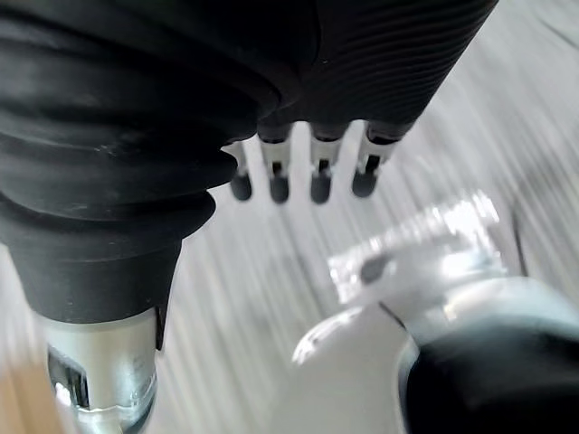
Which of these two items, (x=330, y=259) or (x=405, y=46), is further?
(x=330, y=259)

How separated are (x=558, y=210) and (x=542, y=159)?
97mm

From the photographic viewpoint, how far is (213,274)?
2.132 feet

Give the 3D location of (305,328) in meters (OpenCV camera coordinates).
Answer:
(0.052, 0.221, 0.599)

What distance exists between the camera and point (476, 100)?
52.0cm

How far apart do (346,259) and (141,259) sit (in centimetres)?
53.6

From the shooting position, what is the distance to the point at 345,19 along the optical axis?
55 mm

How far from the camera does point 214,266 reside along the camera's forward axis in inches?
25.52

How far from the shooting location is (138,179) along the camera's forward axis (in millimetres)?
56

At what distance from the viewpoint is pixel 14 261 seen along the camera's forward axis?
64mm

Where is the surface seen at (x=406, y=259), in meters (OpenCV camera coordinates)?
(0.251, 0.062, 0.549)

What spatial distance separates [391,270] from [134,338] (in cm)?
54.4

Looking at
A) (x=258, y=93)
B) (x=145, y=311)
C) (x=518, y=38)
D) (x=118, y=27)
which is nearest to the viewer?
(x=118, y=27)

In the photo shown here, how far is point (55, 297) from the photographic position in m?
0.07

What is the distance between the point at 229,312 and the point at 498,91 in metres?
0.71

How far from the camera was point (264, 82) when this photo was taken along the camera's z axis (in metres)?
0.06

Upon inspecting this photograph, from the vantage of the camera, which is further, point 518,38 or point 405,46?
point 518,38

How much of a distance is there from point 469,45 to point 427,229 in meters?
0.37

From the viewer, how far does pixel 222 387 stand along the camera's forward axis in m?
0.65

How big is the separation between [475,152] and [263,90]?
604 millimetres

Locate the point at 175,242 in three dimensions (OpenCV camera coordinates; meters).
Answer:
(-0.028, 0.004, 0.072)

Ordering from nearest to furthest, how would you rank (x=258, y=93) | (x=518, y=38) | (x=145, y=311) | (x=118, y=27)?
(x=118, y=27) < (x=258, y=93) < (x=145, y=311) < (x=518, y=38)
